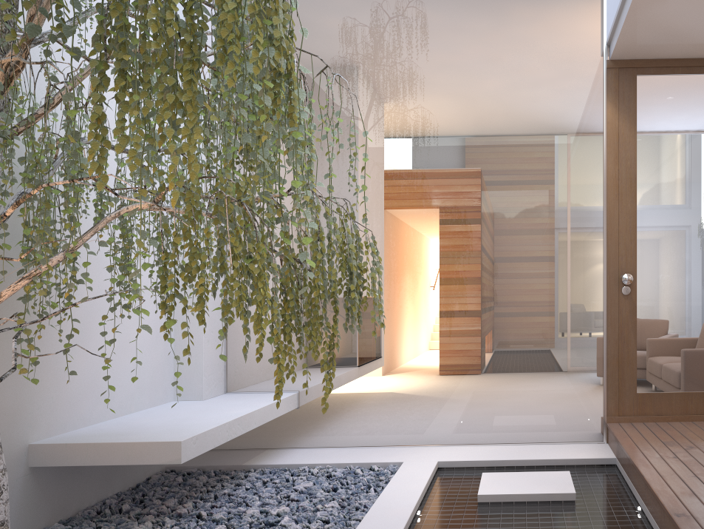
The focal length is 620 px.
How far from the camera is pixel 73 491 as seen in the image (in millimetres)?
3462

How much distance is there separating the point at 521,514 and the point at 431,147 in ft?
8.17

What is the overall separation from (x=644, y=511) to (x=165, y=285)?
2.27m

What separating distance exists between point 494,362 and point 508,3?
244 centimetres

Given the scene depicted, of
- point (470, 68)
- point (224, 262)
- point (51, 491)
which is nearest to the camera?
point (224, 262)

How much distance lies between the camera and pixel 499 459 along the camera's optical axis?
369 cm

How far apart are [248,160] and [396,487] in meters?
1.81

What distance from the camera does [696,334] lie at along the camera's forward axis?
3740 mm

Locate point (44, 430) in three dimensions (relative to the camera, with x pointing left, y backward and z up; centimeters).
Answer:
(135, -330, -78)

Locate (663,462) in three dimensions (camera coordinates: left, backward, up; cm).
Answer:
(-157, -283, -100)

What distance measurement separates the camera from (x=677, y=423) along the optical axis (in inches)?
145

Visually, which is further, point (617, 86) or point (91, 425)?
point (617, 86)

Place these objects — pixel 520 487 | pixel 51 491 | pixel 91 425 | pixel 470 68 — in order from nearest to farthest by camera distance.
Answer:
pixel 520 487 < pixel 51 491 < pixel 91 425 < pixel 470 68

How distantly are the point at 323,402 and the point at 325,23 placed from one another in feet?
10.1

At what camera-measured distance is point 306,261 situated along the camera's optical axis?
1795 millimetres

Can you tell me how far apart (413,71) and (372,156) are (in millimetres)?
636

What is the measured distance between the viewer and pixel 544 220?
13.3ft

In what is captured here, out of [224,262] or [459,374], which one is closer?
[224,262]

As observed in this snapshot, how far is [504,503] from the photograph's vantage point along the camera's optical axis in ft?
9.85

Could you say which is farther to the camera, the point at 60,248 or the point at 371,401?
the point at 371,401

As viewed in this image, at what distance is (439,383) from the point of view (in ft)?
13.7

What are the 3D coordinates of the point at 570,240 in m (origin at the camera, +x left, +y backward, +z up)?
(-1.44, -4.00, 0.17)

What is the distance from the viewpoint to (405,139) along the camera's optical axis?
4342mm
